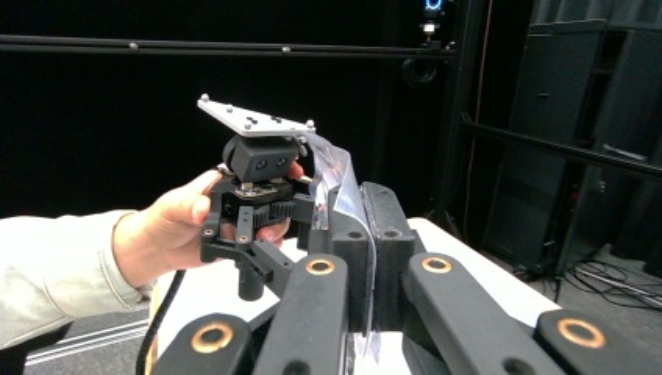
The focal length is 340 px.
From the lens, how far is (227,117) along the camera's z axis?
256 mm

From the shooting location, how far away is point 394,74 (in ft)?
4.645

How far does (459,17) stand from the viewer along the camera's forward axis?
136.9cm

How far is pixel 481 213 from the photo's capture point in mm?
1648

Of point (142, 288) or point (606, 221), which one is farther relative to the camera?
point (606, 221)

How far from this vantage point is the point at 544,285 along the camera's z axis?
1.691 m

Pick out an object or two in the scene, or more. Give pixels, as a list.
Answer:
- bag [344,203]

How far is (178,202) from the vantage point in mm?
256

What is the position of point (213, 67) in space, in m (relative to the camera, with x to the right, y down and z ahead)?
(-0.385, -0.392, 1.112)

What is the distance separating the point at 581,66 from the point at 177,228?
5.231ft

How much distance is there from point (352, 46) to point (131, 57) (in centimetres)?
76.1

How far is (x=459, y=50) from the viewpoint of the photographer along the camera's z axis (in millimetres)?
1395

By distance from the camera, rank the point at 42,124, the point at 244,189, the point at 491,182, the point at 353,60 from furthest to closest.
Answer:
the point at 491,182 → the point at 353,60 → the point at 42,124 → the point at 244,189

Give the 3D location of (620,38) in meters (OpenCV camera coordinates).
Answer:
(1.076, -0.553, 1.251)

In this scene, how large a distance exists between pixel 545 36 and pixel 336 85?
903 mm

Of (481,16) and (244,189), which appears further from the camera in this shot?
(481,16)

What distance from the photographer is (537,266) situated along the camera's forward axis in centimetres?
165.4

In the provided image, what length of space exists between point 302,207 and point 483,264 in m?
0.484
